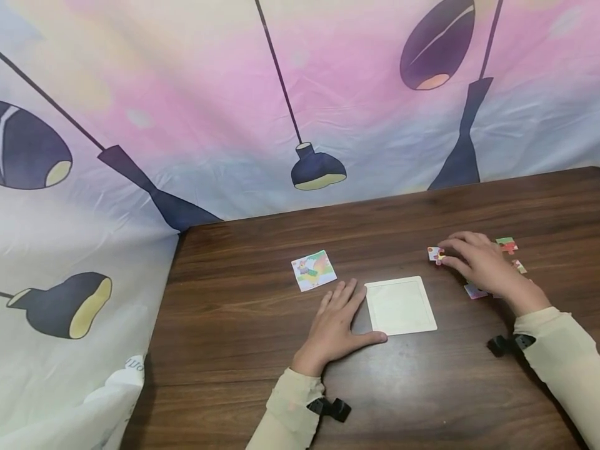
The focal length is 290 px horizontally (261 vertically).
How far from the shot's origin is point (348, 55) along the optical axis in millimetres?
385

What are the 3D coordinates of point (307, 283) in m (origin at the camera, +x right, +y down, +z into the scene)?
(0.015, 0.133, 0.600)

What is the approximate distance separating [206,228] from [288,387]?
47.0 centimetres

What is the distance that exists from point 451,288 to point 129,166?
0.627 meters

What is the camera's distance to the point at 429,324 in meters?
0.490

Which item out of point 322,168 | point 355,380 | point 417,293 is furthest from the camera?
point 322,168

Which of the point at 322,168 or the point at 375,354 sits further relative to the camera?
the point at 322,168

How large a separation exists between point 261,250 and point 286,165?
233mm

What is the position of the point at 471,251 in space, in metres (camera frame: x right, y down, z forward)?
(0.288, 0.049, 0.472)

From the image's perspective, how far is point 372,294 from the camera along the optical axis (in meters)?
0.550

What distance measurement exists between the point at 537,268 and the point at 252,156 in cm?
56.9

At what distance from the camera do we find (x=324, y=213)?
0.706 meters

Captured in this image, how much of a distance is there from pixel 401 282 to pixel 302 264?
207 millimetres

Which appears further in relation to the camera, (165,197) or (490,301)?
(165,197)

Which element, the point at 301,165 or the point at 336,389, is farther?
the point at 301,165

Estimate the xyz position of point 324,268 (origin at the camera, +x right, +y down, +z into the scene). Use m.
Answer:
(0.052, 0.101, 0.613)

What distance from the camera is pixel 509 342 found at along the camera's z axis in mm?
440

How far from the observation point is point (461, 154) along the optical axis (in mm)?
568

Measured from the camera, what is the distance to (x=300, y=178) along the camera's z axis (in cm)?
60.2

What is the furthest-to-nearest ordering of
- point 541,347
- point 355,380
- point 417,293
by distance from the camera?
point 417,293 → point 355,380 → point 541,347

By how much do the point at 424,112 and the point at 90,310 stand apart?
0.644 meters

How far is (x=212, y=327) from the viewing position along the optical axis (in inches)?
23.25

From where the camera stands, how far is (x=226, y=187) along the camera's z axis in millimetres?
639
